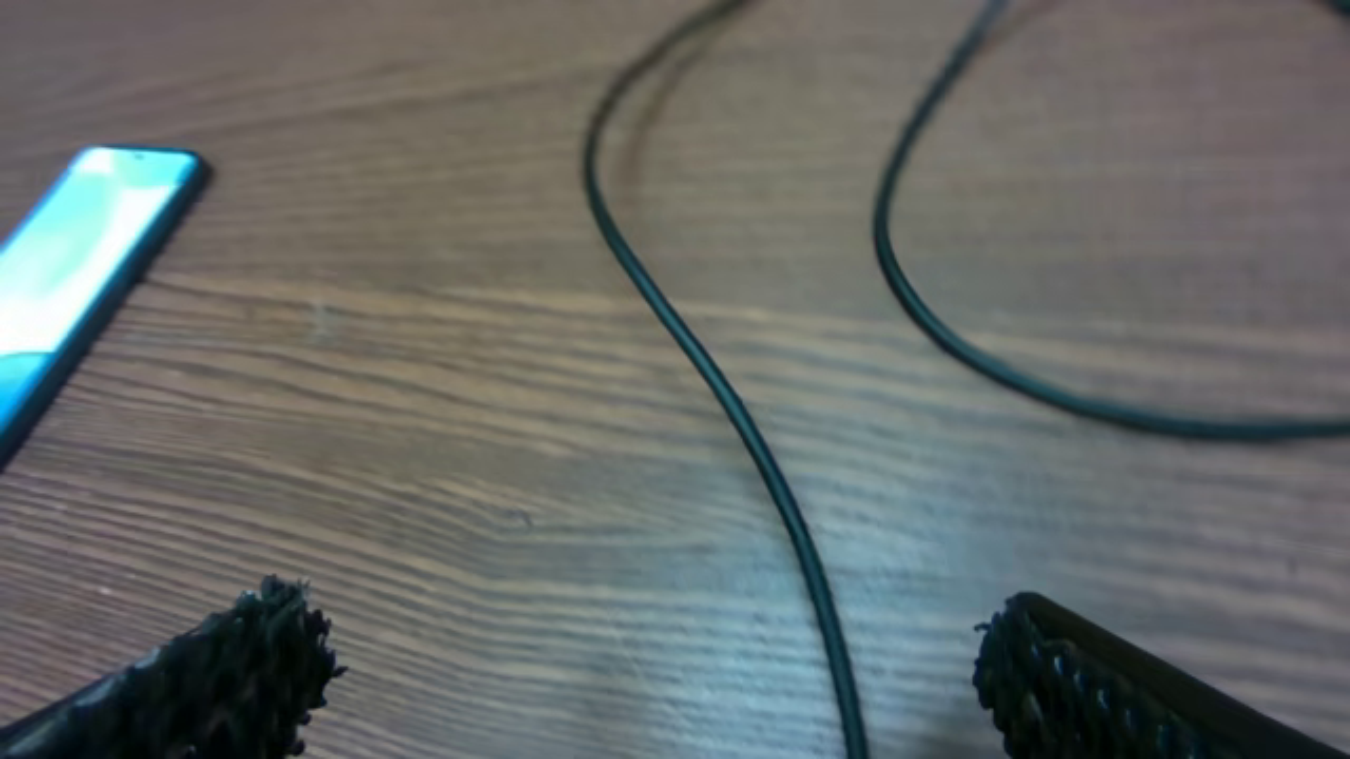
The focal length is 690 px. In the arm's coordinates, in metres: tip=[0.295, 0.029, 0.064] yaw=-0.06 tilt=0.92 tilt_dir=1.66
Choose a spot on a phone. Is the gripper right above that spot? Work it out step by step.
Phone: pixel (87, 241)
Spot straight below the gripper: (729, 668)
Gap right in the image ≈ -0.261 m
Gap up in the image ≈ 0.163 m
Image right, in the arm's axes = (cos(yaw), sin(yaw)) = (cos(-0.06), sin(-0.06)) = (0.998, -0.060)
Image up, in the arm's axes = (-sin(yaw), cos(yaw)) = (0.060, 0.998)
Move = gap right × image right + gap up × image up = -0.261 × (0.998, -0.060) + 0.163 × (0.060, 0.998) = (-0.251, 0.178) m
New position = tip + move = (0.295, 0.029) + (-0.251, 0.178) = (0.044, 0.207) m
Distance to move = √((-0.251)² + 0.178²) = 0.308 m
Lined up (within 0.02 m)? 0.308 ≥ 0.02, so no
